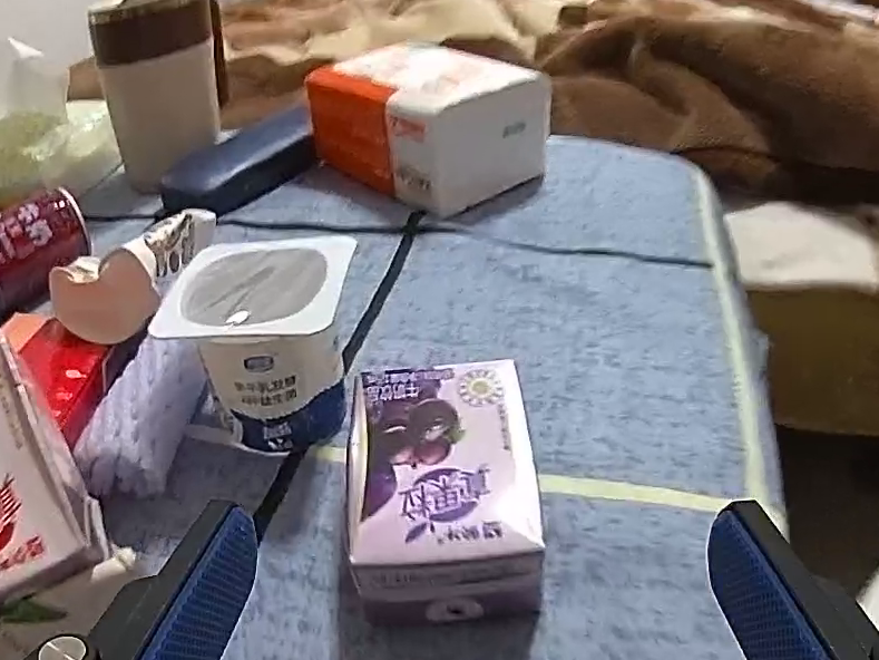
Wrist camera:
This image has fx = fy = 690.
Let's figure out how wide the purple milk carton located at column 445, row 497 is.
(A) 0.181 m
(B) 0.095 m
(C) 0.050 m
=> (C) 0.050 m
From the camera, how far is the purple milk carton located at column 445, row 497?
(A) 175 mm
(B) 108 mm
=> (A) 175 mm
